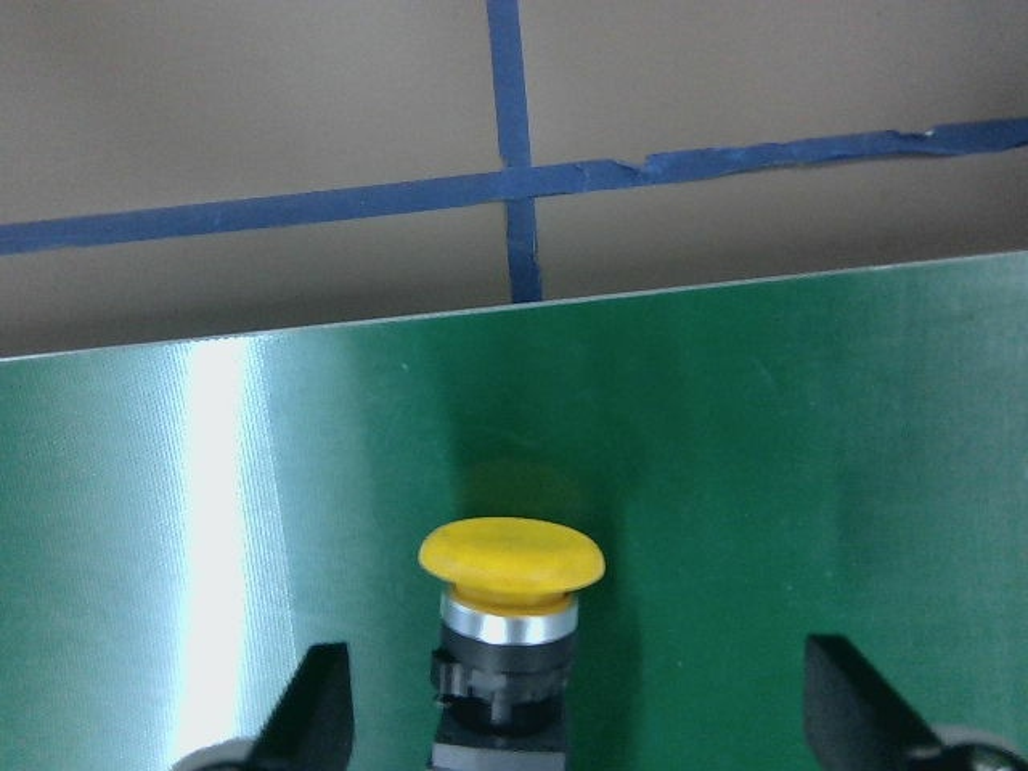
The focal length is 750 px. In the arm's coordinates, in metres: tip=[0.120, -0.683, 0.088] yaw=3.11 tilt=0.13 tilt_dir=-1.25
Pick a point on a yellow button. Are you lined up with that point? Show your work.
Yellow button: at (509, 587)
Spot straight below the gripper: (572, 653)
Gap right in the image ~ -0.013 m
Gap up in the image ~ 0.016 m
Image right, in the arm's axes = (cos(yaw), sin(yaw)) = (cos(3.11), sin(3.11)) = (-1.000, 0.032)
Image up, in the arm's axes = (-sin(yaw), cos(yaw)) = (-0.032, -1.000)
Move = gap right * image right + gap up * image up = -0.013 * (-1.000, 0.032) + 0.016 * (-0.032, -1.000) = (0.012, -0.016) m
New position = tip + move = (0.120, -0.683) + (0.012, -0.016) = (0.132, -0.699) m
Length of the move = sqrt(0.012**2 + (-0.016)**2) = 0.02000 m
Lined up (within 0.02 m)? 0.02000 >= 0.02, so no
